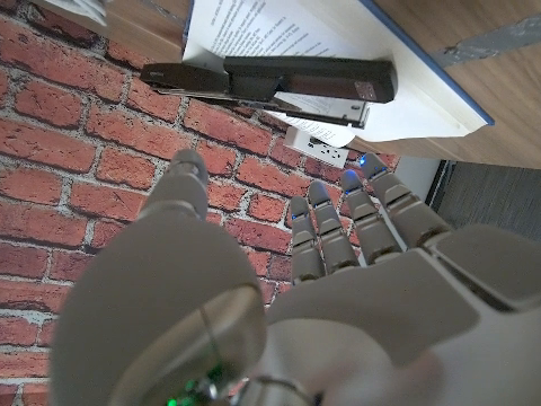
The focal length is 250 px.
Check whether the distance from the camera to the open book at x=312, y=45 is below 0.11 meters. No.
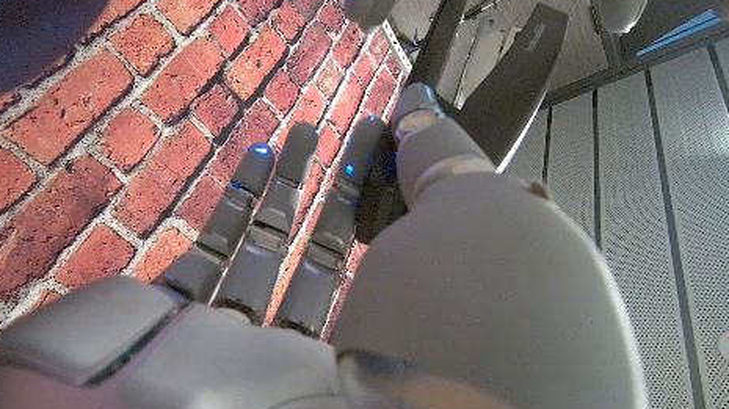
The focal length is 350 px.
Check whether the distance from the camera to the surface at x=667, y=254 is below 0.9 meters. No.
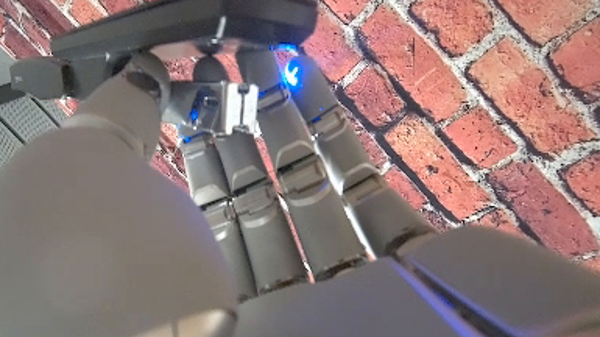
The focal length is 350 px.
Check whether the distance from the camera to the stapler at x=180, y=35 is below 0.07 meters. No.
